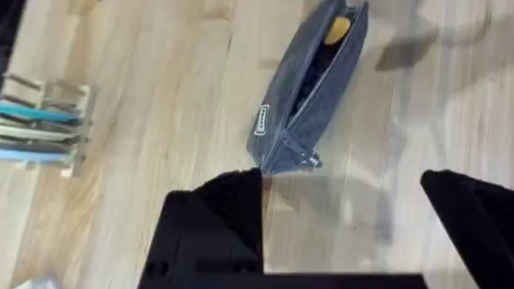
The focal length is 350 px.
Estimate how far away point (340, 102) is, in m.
0.463
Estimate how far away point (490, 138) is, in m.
0.442
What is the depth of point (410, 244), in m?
0.431
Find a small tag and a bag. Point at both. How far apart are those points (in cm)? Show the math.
Small tag: pixel (260, 127), depth ~ 42.0 cm
Bag: pixel (288, 147), depth ~ 38.3 cm
Gap in the image plane ~ 3.9 cm
Depth gap = 42.0 - 38.3 = 3.7 cm
Straight-line distance = sqrt(gap in the image plane**2 + depth gap**2) = sqrt(3.9**2 + 3.7**2) = 5.4 cm
